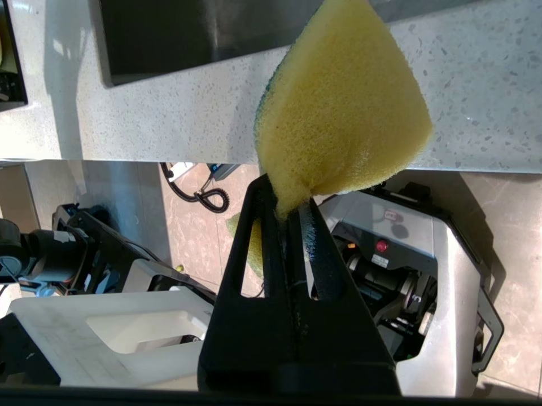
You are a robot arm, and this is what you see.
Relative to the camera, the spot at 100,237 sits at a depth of 617 millimetres.
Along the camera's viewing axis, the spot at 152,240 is 2144 millimetres out.
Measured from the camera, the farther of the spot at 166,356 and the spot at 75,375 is the spot at 166,356.
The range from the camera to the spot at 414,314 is 1049 millimetres.
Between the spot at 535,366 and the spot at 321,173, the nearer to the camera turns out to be the spot at 321,173.
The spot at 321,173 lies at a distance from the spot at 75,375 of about 237 millimetres.
